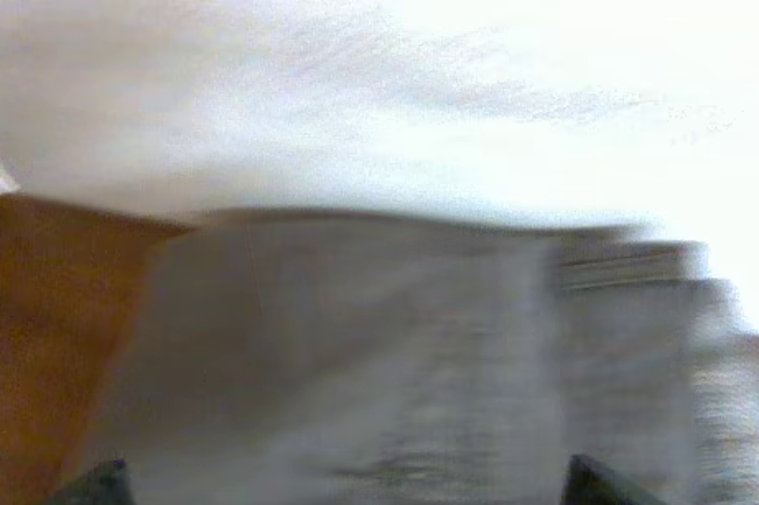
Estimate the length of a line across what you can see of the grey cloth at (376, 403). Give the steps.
Actual span ≈ 29.2 cm
Edge pixels: (102, 403), (700, 403)
Span in the image = 700 − 102 = 598 px
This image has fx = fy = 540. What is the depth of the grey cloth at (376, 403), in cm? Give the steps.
Depth = focal length × actual span / span in the image = 540 × 29.2 / 598 = 26.4 cm
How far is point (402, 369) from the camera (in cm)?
25.9
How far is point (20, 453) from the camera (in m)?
0.28
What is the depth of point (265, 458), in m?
0.24
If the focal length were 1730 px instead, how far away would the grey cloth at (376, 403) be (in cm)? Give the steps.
Depth = focal length × actual span / span in the image = 1730 × 29.2 / 598 = 84.5 cm
